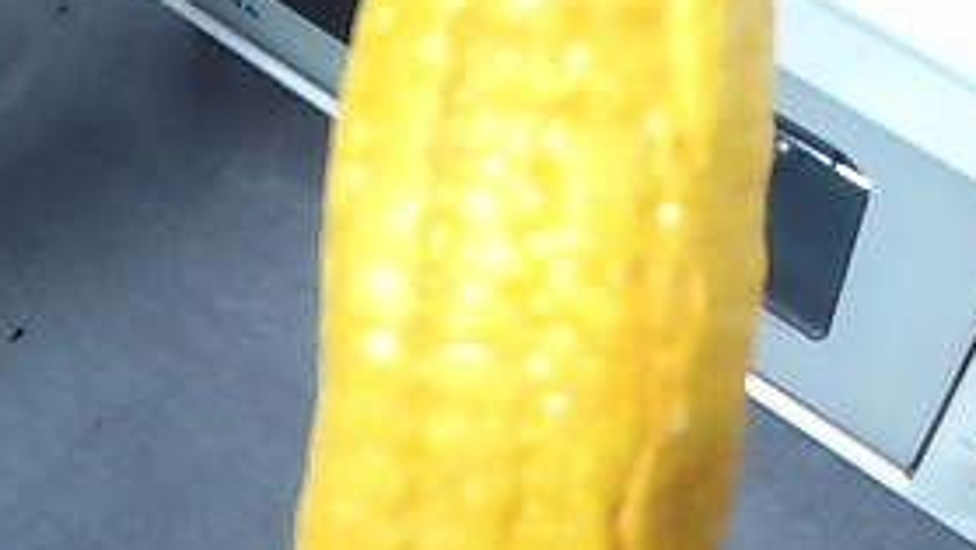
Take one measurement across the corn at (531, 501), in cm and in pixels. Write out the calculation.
Real size ≈ 3.1 cm
Edges: (305, 482), (726, 518)
Size in the image = sqrt((726 - 305)^2 + (518 - 482)^2) = 423 px
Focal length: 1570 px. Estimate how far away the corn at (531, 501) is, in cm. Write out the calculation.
Distance from the camera = focal length * real size / size in the image = 1570 * 3.1 / 423 = 11.5 cm
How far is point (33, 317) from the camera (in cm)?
49.4
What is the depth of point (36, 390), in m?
0.484
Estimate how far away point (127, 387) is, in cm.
48.4
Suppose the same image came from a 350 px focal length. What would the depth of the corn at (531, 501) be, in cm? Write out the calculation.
Distance from the camera = focal length * real size / size in the image = 350 * 3.1 / 423 = 2.6 cm
